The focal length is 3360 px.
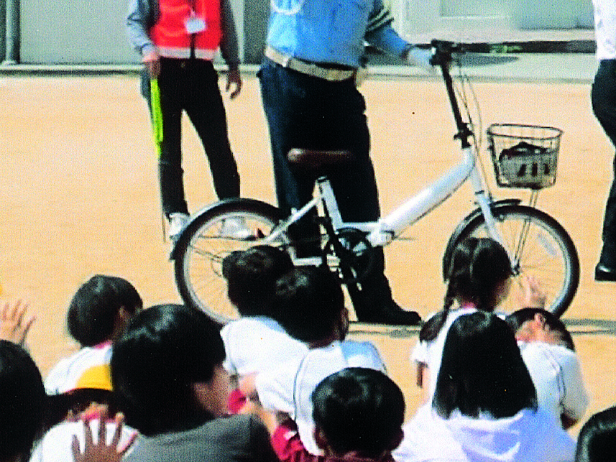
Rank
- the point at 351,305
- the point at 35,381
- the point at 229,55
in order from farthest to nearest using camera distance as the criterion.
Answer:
the point at 229,55 → the point at 351,305 → the point at 35,381

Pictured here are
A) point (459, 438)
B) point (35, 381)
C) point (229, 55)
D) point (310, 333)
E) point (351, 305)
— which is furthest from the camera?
point (229, 55)

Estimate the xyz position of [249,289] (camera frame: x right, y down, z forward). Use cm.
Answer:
(-17, 17, 998)

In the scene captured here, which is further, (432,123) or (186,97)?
(432,123)

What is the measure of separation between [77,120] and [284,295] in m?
18.6

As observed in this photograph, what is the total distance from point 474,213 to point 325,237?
2.04 ft

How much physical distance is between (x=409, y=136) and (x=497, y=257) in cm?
1496

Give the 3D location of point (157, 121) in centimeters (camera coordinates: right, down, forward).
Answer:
(-76, -56, 1701)

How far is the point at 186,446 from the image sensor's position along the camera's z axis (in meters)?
6.92

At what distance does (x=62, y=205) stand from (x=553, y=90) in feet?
47.9

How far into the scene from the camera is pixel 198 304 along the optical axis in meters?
13.8

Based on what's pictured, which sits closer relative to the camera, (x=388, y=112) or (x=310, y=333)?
(x=310, y=333)

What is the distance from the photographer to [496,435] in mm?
7825

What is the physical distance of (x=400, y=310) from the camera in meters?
13.7

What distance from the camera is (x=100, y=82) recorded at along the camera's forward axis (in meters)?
35.6

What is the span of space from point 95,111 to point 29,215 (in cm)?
1091

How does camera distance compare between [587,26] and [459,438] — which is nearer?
[459,438]

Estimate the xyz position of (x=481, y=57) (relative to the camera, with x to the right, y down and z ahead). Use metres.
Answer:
(2.17, -2.17, 42.07)

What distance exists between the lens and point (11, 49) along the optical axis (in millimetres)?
39677

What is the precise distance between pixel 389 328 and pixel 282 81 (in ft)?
3.63

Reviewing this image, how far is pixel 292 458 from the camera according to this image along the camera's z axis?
835 cm

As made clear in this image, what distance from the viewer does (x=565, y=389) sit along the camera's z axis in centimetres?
897

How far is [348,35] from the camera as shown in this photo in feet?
45.1
